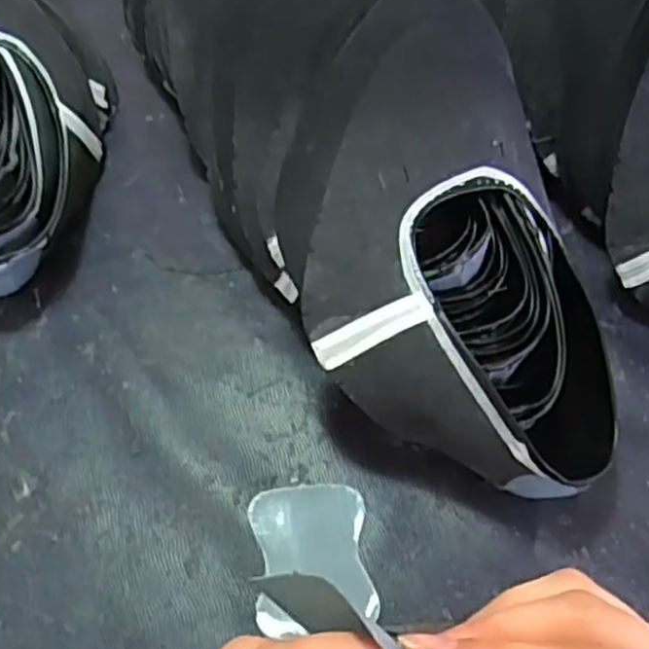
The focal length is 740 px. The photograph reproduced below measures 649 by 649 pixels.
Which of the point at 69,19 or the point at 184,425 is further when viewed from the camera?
the point at 69,19

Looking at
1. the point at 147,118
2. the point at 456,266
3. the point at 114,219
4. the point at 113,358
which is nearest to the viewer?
the point at 456,266

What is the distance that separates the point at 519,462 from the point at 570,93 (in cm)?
24.7

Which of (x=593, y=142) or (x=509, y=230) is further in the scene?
(x=593, y=142)

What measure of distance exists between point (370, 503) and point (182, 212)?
24.3 centimetres

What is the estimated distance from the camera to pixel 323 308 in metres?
0.370

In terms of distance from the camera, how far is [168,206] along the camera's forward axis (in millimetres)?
515

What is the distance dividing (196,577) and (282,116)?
0.823ft

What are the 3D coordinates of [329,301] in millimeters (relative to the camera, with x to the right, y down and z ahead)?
(2, -11, 369)

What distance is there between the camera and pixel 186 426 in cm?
40.8

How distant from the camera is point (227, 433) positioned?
1.334 feet

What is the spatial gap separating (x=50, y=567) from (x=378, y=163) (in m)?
0.265

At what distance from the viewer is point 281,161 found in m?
0.414

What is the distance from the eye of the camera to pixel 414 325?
359 millimetres

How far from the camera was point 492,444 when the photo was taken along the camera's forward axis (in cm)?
34.8

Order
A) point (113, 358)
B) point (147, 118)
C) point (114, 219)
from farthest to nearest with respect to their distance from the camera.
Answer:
1. point (147, 118)
2. point (114, 219)
3. point (113, 358)

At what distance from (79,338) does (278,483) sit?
15.4 centimetres

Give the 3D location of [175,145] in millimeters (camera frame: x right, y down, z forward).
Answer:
(-110, -132, 558)

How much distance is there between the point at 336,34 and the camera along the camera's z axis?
0.405 meters

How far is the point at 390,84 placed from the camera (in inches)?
15.51

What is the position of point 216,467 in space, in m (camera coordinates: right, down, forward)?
(-0.058, 0.078, 0.394)

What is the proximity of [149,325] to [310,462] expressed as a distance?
0.135 metres
